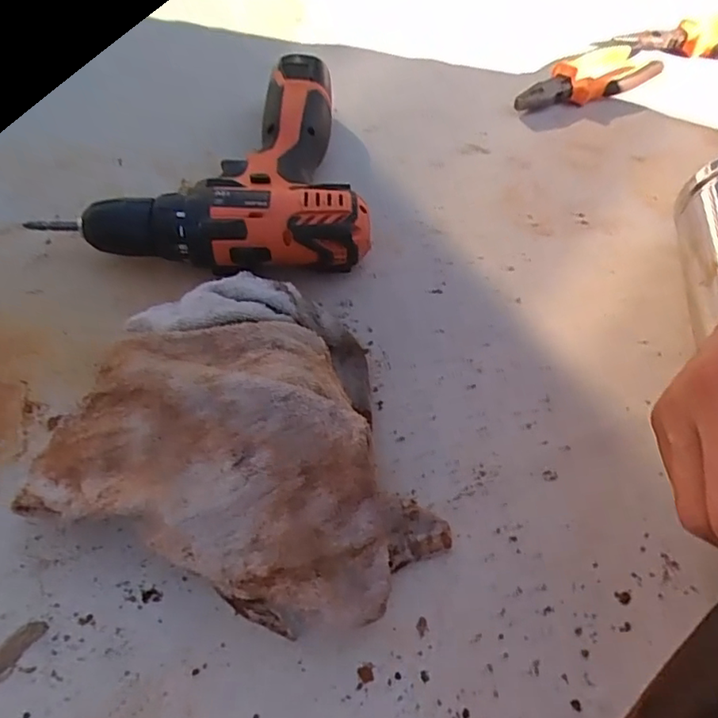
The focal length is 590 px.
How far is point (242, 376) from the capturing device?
0.30 m

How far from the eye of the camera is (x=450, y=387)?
371 mm

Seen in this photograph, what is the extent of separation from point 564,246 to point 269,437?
0.28 m

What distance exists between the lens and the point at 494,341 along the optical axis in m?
0.39

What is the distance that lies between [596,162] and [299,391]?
1.151 feet

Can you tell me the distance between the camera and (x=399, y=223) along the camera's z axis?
448 millimetres

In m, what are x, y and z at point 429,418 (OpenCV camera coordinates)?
(0.043, 0.036, 0.358)

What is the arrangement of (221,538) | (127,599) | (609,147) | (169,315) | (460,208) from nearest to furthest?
(221,538) < (127,599) < (169,315) < (460,208) < (609,147)

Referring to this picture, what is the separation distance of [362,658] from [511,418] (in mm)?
160

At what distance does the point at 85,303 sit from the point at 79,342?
0.101 feet

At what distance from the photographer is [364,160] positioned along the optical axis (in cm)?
47.5

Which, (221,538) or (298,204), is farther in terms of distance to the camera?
(298,204)

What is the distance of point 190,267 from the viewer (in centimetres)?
39.8

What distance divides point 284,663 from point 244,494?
8.5cm

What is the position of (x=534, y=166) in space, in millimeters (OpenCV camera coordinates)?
(144, -159, 483)

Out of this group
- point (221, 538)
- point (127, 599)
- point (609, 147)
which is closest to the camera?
point (221, 538)

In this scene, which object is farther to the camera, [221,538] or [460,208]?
[460,208]

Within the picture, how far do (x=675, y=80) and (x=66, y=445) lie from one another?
606 mm

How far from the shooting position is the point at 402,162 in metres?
0.48

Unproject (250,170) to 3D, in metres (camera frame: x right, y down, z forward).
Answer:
(-0.075, -0.131, 0.408)

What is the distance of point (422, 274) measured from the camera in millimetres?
418

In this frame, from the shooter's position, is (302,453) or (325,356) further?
(325,356)

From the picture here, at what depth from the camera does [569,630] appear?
0.30 m
